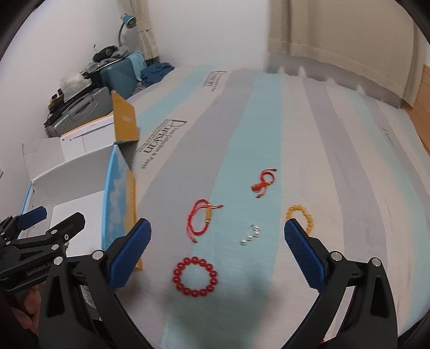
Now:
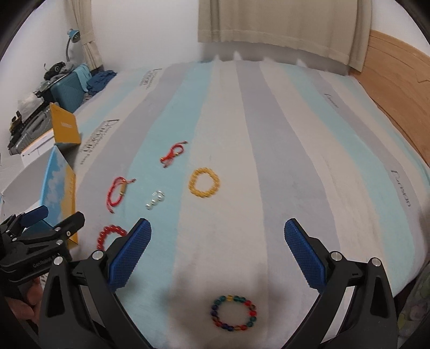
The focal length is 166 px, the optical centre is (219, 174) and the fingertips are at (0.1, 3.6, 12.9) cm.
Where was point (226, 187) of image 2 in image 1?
[318, 229]
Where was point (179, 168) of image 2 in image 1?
[272, 201]
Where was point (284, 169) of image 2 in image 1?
[360, 214]
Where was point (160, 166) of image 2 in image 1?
[252, 195]
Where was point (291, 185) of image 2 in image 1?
[364, 231]
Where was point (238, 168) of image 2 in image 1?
[327, 209]
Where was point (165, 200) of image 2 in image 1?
[262, 237]
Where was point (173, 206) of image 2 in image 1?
[270, 244]
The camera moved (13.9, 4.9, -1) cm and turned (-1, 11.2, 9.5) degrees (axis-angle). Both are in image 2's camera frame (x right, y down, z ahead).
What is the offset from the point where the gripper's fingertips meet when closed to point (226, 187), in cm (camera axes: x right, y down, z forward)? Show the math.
Same point in image 1: (318, 229)
Lens distortion: too large to triangulate
Estimated depth ≈ 31.8 cm
Right of the camera ≈ 1.2 cm
Down from the camera ≈ 2.4 cm
From the fingertips = (right, down, depth) - fingertips = (1.2, 2.4, 31.8) - (0.1, 3.6, 12.9) = (1.1, -1.2, 18.9) cm
Would the fingertips close on that exact spot? no
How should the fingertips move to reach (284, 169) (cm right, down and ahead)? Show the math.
Same point in image 1: (360, 214)
Lens distortion: too large to triangulate
Estimated depth ≈ 34.5 cm
Right of the camera ≈ 14.1 cm
Down from the camera ≈ -1.1 cm
From the fingertips = (right, down, depth) - fingertips = (14.1, -1.1, 34.5) - (0.1, 3.6, 12.9) = (14.0, -4.7, 21.6) cm
Would the fingertips close on that exact spot? no
